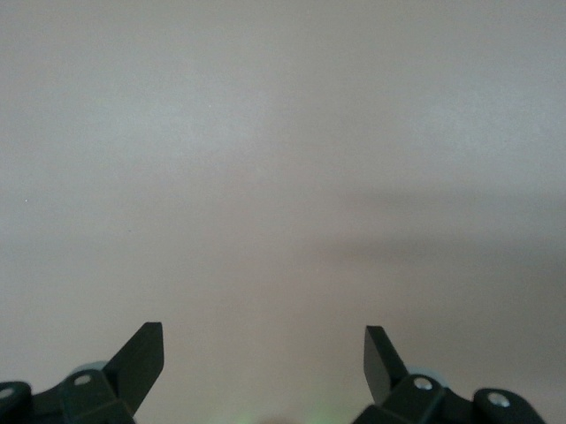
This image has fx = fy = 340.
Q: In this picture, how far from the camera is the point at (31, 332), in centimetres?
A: About 66.5 cm.
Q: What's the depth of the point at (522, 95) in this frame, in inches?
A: Roughly 22.5 in from the viewpoint.
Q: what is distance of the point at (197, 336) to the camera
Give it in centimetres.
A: Estimated at 65.8 cm.
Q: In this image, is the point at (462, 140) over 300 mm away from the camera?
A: yes
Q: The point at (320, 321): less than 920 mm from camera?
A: yes
